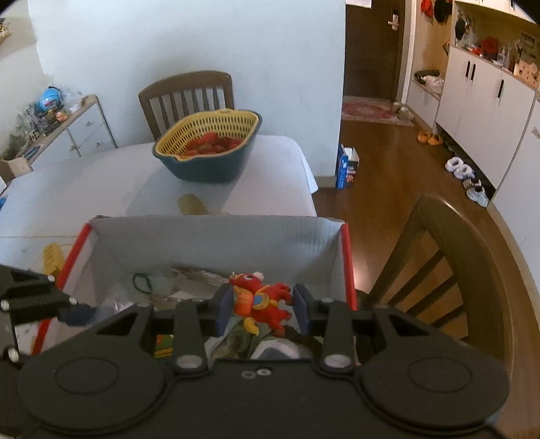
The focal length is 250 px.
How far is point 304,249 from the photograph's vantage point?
23.3cm

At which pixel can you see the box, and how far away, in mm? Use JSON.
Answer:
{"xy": [225, 242], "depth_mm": 235}

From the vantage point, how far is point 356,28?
1682 millimetres

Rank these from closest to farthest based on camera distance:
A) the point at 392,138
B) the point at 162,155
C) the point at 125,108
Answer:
the point at 162,155 < the point at 125,108 < the point at 392,138

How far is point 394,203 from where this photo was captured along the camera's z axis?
1.321 metres

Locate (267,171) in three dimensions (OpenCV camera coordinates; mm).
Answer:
(5, -103, 424)

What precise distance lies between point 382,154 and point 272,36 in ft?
3.919

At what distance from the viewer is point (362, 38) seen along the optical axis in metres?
1.753

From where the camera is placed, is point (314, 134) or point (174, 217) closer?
point (174, 217)

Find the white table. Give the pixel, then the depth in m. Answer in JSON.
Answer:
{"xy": [84, 182], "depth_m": 0.466}

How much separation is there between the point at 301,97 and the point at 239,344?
1.114 metres

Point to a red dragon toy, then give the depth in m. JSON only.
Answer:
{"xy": [261, 302], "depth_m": 0.124}

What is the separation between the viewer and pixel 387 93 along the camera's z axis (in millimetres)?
2169

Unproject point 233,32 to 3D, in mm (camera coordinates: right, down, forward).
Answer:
(-131, -824, 802)

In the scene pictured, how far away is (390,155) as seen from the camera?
5.356ft

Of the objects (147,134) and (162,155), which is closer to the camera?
(162,155)

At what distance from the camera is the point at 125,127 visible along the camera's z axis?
44.00 inches

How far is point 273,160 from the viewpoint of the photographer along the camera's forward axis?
0.442 meters

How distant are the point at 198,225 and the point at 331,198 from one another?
1250 millimetres

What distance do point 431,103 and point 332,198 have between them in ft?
4.875
